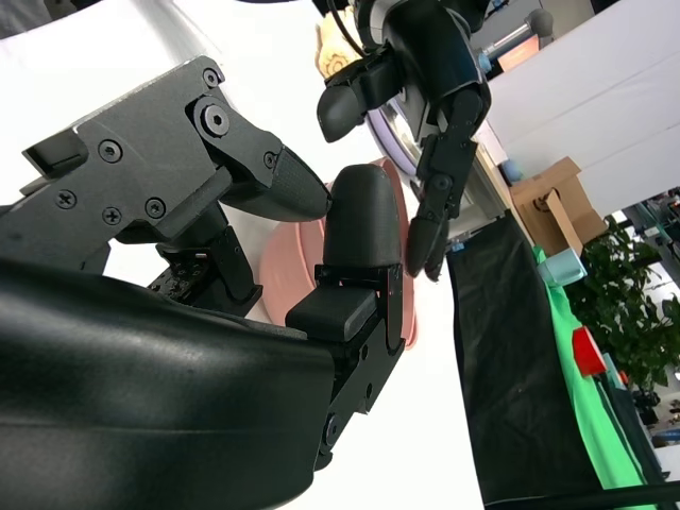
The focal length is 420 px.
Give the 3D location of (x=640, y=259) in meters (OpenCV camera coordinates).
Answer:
(2.557, 0.018, 3.566)

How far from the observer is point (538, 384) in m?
0.79

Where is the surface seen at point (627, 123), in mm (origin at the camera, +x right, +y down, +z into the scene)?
(1420, -669, 2067)

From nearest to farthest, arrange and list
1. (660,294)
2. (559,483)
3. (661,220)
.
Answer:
(559,483), (660,294), (661,220)

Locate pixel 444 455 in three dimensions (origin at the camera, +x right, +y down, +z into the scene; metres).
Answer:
(0.102, 0.199, 0.419)

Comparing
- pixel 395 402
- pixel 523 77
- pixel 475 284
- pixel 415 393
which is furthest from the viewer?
pixel 523 77

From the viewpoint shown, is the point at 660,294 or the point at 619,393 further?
the point at 660,294

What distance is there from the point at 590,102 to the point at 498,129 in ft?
1.46

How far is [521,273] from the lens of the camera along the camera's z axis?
989 millimetres

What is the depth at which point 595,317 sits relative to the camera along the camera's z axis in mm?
3508

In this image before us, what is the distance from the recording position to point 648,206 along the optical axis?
486.5cm

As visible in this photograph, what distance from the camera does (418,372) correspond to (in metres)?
0.46

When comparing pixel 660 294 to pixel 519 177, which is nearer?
pixel 519 177

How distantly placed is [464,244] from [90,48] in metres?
1.01

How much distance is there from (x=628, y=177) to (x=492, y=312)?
179.2cm

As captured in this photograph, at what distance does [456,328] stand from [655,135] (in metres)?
1.89

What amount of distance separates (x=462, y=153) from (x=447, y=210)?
0.118 ft

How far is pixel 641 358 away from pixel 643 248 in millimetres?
1000

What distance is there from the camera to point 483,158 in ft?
6.06

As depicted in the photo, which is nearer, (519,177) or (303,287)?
(303,287)

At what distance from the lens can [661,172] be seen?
85.42 inches

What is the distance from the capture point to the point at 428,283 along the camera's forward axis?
613mm

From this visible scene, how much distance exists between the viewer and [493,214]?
6.610 ft
